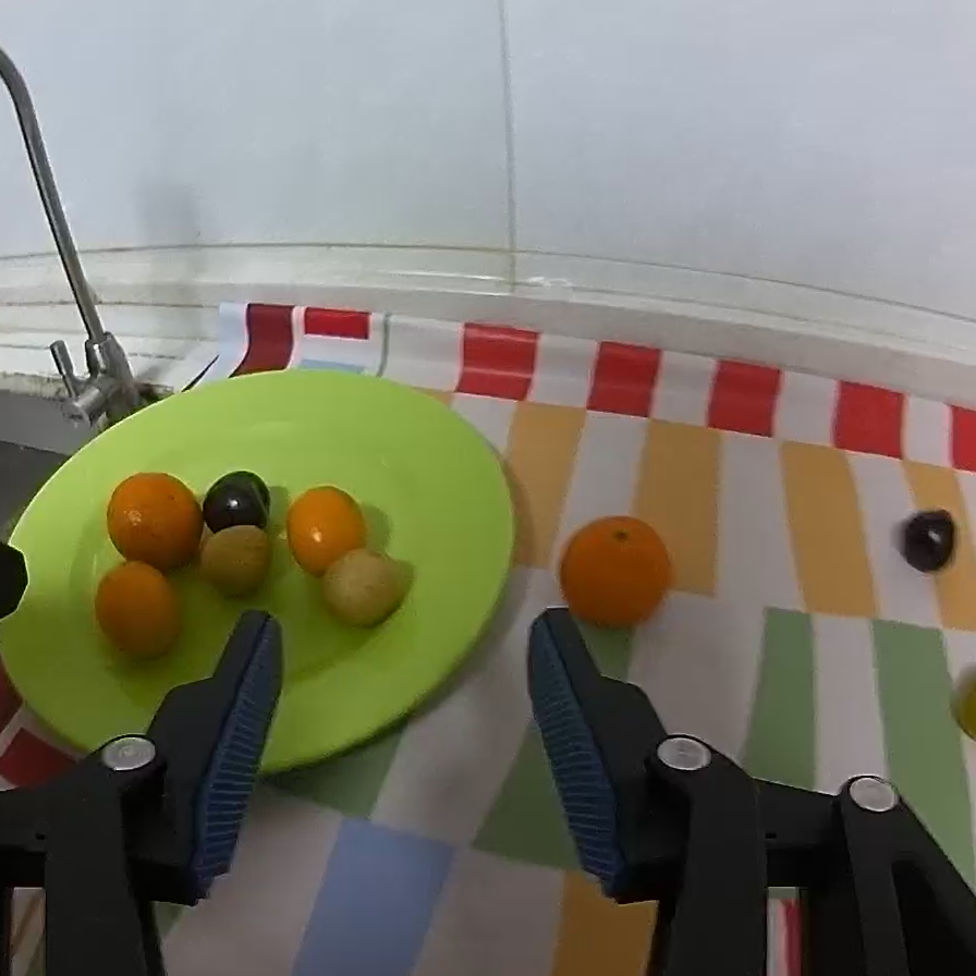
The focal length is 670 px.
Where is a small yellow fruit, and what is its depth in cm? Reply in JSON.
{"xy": [233, 559], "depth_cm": 24.2}
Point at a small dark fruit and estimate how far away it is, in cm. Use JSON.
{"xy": [240, 500], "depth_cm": 26.5}
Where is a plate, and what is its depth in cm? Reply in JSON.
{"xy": [427, 485], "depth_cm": 28.1}
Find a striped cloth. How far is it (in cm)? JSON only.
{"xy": [403, 942], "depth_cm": 15.1}
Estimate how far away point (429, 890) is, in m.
0.16
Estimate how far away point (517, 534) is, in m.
0.27
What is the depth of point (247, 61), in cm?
31.8
